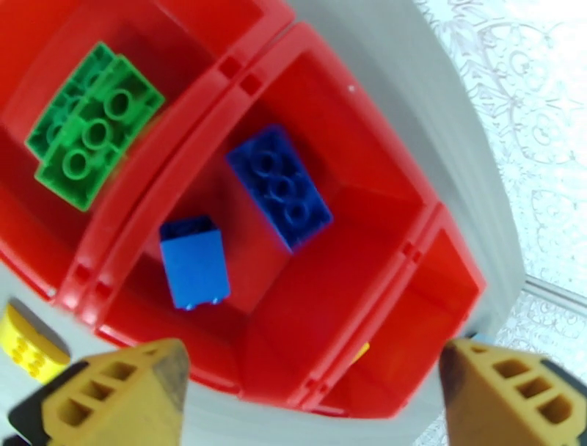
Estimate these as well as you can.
> Please report the distance between the lens and the green lego near (92, 131). Report lengths in metres. Format: JSON
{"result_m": 0.104}
> I wonder if pixel (261, 59) is further away from the camera than pixel (505, 258). Format: JSON
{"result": false}
> Find the distance between pixel (242, 64) and the camera. Report lengths in metres. Format: JSON
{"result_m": 0.094}
> If you measured from the camera, how much farther would pixel (541, 58) be than pixel (235, 109), in metres? Format: JSON
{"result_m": 0.088}
> what is distance of pixel (108, 295) to the camera
Report lengths in metres. Format: JSON
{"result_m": 0.087}
> need distance the green lego near (92, 131) to pixel (261, 59)
Report lengths in metres. Format: JSON
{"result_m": 0.080}
